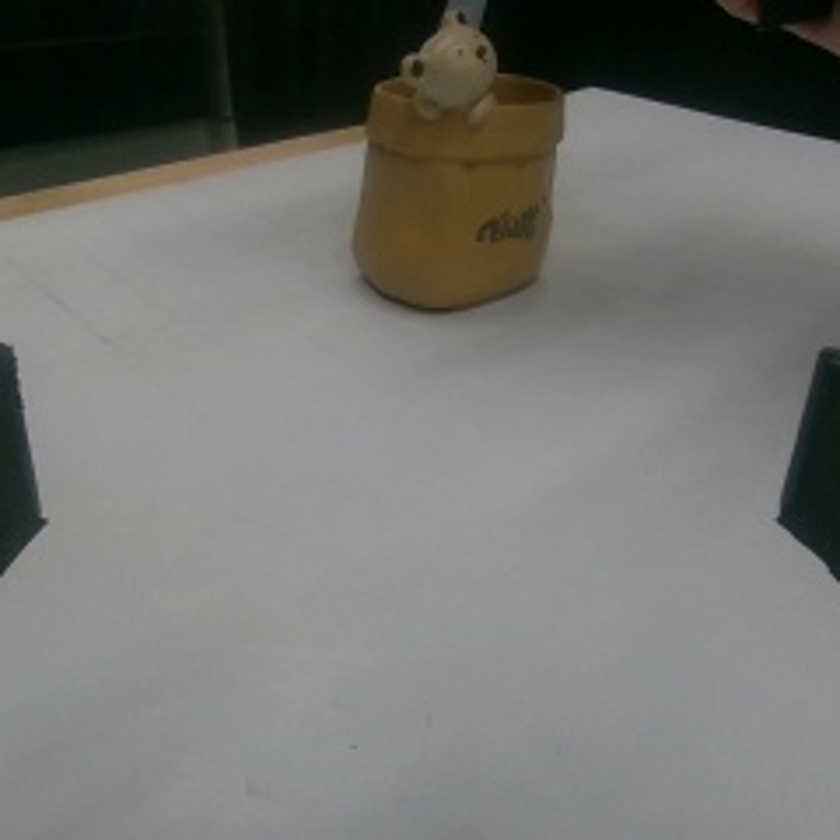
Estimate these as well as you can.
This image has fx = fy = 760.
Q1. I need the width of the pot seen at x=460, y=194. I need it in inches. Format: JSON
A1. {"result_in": 3.0}

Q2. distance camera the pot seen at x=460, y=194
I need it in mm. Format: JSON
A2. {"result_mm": 277}

